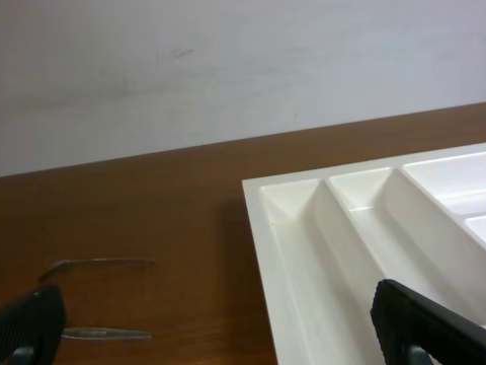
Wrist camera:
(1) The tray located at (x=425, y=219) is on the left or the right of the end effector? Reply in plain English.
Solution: Looks like right.
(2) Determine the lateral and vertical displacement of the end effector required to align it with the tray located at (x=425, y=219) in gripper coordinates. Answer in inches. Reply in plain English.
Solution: Move the gripper 8.2 inches right and 4.2 inches down.
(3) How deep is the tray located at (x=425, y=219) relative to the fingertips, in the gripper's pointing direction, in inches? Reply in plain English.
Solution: 8.3 inches forward.
